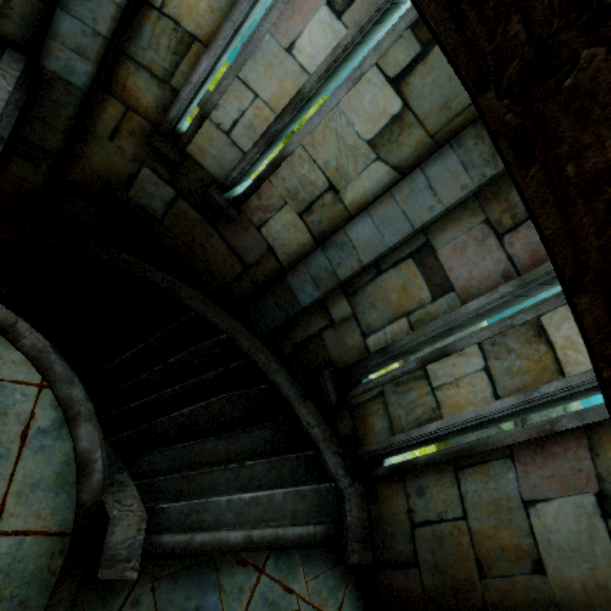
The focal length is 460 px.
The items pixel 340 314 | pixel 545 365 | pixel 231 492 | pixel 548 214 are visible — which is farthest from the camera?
pixel 340 314

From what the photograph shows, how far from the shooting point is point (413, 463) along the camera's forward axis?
449 cm

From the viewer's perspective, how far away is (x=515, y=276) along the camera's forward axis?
3794mm

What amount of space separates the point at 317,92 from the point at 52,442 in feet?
12.8

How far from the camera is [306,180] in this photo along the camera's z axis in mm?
5025

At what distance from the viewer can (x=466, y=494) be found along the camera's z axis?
4.00 meters

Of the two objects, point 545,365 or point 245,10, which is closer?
point 545,365

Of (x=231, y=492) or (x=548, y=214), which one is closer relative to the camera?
(x=548, y=214)

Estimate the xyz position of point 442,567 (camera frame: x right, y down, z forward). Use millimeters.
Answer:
(1230, 2288, 4059)

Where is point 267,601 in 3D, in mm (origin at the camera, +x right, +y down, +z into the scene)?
(-292, 2547, 4201)

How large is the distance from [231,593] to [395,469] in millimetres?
1786

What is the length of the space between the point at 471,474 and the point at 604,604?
1.26m

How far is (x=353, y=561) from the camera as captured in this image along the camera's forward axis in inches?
180

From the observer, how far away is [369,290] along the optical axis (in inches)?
196

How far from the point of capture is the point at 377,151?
441 centimetres

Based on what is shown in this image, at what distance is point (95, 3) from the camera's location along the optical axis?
432 cm

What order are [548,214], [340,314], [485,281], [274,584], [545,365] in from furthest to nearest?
[340,314] > [274,584] > [485,281] > [545,365] > [548,214]

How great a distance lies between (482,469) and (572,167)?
3592 mm

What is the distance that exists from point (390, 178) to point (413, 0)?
3.36m

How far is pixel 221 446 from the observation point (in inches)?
196

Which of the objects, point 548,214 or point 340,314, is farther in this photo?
point 340,314

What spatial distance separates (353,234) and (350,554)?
3187 millimetres

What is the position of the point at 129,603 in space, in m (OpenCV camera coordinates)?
(-1.24, 2.15, 3.65)
